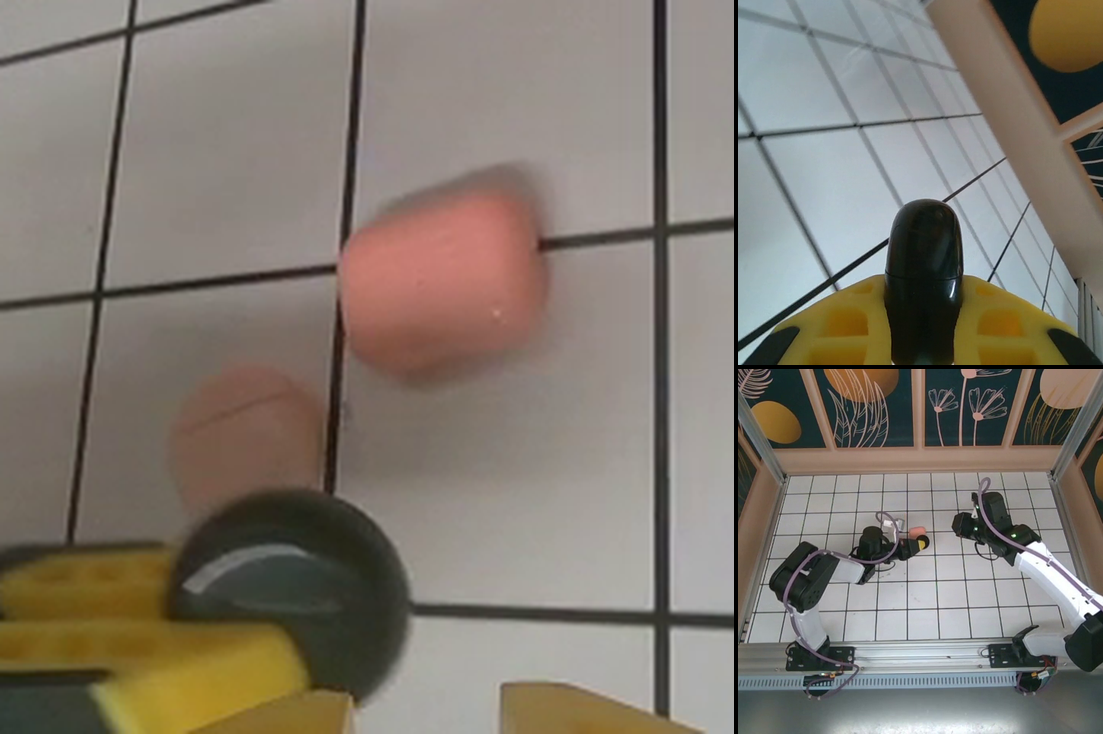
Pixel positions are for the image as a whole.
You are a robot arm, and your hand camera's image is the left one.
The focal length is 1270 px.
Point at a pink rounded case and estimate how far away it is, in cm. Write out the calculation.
Pixel: (440, 280)
Opposite edges: (344, 315), (544, 248)
Apparent span = sqrt((544 - 344)^2 + (315 - 248)^2) = 211 px
Physical span ≈ 6.0 cm
Distance from the camera = focal length * physical span / apparent span = 1270 * 6.0 / 211 = 36.1 cm
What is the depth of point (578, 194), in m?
0.353
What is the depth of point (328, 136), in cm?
40.3
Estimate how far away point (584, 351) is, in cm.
34.0
